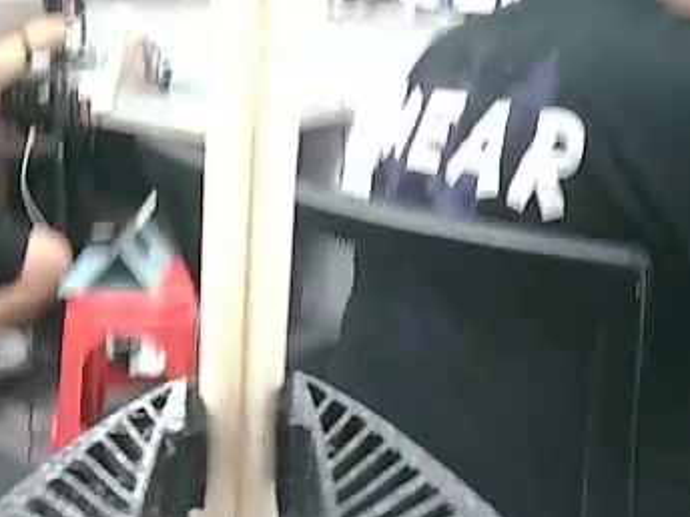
Which object has the greater depth, the surface at x=243, y=511 or the surface at x=490, y=47? -> the surface at x=490, y=47
How far does the camera sit from the surface at x=502, y=201? -> 656 mm
how far is it the surface at x=243, y=511 to the surface at x=490, y=47 -> 615 mm
Please tell me the depth of the surface at x=552, y=237 as seen from the camera. -> 610 mm
How far away from the viewer does the surface at x=506, y=341 sit? -> 635 mm
